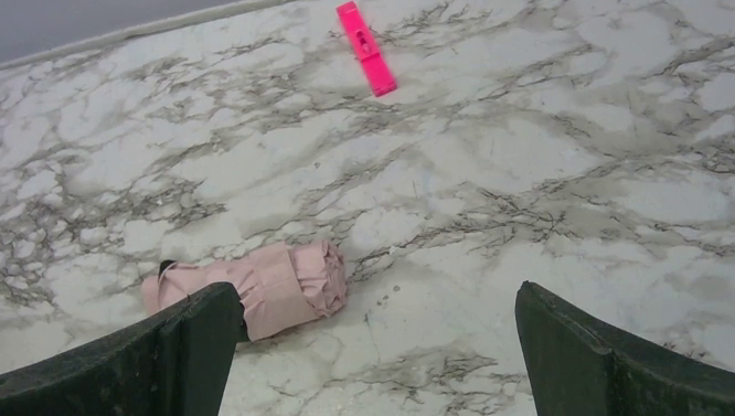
range to the spot at pixel <24, 161> (cm) = 65.4
the spot at pixel <650, 194> or the spot at pixel <147, 92> in front = spot at pixel <650, 194>
depth to the spot at pixel <411, 183> (cm) = 45.4
nearest pick (the spot at pixel <645, 151>, the spot at pixel <515, 40>) = spot at pixel <645, 151>
the spot at pixel <252, 142> depth (from camera) (cm) = 54.5
line length the spot at pixel <645, 151> to the spot at pixel <147, 92> (cm) = 59.8
the spot at pixel <650, 194> to the spot at pixel <252, 142> straight line (cm) = 40.1
